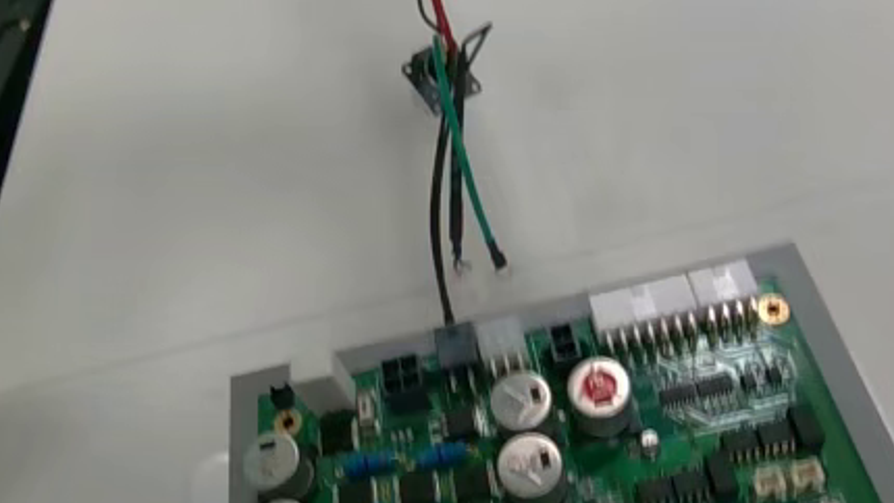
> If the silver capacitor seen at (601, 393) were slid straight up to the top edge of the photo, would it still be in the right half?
Yes
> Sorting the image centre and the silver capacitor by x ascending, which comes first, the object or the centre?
The centre
